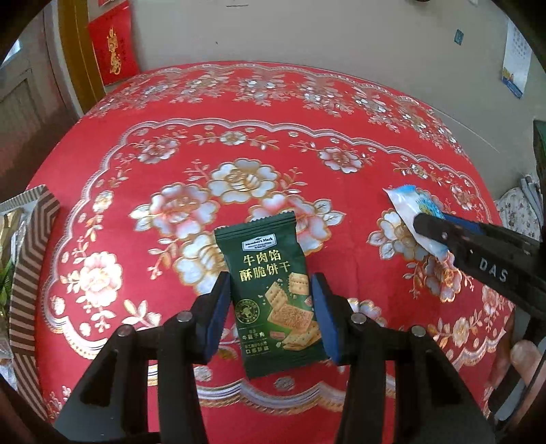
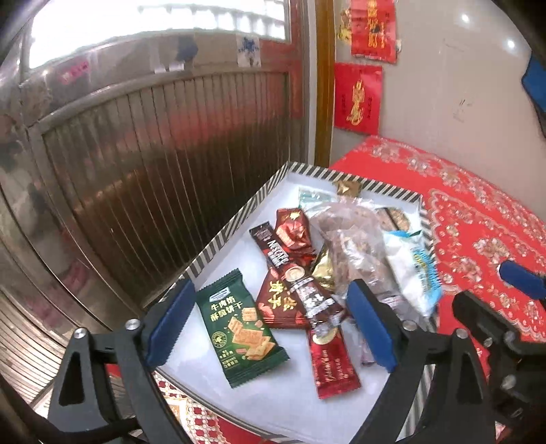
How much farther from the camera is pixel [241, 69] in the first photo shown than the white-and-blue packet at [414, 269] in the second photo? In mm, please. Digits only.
219
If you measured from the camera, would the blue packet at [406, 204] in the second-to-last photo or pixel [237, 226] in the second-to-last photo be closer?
pixel [237, 226] in the second-to-last photo
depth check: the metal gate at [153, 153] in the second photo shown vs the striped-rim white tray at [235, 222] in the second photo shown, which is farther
metal gate
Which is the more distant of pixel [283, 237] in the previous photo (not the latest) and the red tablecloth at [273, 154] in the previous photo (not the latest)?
red tablecloth at [273, 154] in the previous photo (not the latest)
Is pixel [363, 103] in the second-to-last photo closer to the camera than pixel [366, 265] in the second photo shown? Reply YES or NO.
NO
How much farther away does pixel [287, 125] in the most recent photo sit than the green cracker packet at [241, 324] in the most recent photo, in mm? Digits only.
435
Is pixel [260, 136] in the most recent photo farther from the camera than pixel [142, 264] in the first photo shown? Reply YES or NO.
YES
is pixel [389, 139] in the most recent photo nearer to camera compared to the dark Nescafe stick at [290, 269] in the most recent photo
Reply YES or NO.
NO
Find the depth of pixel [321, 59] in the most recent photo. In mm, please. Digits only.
514
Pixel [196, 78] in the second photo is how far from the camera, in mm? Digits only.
303
